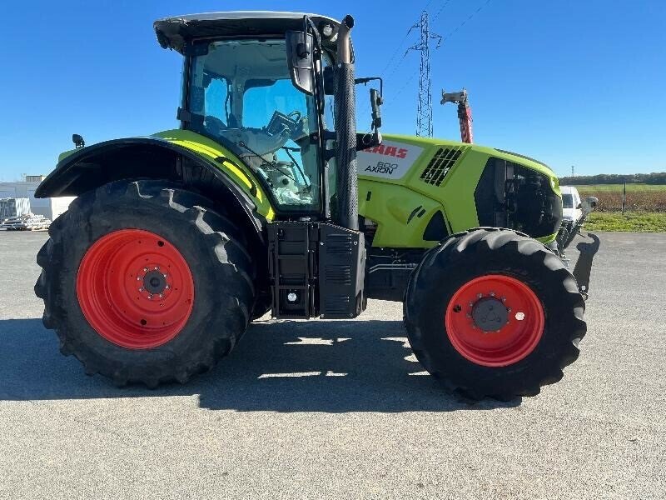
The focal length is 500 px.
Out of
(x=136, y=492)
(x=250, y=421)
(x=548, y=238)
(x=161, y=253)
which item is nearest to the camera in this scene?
(x=136, y=492)

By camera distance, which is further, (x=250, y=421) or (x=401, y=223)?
(x=401, y=223)

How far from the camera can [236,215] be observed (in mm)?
3779

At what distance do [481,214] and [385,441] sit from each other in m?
2.18

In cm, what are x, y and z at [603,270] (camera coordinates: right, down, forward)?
(510, 38, 948)

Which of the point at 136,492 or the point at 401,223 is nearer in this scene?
the point at 136,492

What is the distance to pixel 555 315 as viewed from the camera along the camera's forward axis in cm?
323

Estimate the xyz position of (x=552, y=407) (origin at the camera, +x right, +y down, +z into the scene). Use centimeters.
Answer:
(138, 99, 317)

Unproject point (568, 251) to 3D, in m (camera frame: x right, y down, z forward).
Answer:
(5.90, 0.03, 12.61)

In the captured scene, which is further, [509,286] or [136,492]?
[509,286]

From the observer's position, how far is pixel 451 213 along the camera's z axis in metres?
4.14

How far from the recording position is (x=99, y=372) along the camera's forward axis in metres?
3.47

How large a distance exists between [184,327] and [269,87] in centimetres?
190

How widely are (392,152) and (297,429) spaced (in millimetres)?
2422

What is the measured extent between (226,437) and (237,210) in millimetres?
1663

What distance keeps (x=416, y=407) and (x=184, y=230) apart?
190 centimetres

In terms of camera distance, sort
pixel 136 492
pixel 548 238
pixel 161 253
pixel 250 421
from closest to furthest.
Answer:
pixel 136 492 < pixel 250 421 < pixel 161 253 < pixel 548 238

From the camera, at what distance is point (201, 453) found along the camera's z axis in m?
2.60

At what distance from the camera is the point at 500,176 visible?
4.12 metres

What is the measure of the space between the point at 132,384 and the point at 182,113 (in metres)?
2.05

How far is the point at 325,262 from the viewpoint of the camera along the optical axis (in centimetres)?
355

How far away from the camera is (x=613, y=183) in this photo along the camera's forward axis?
40.2m

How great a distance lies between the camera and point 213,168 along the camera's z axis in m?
3.44
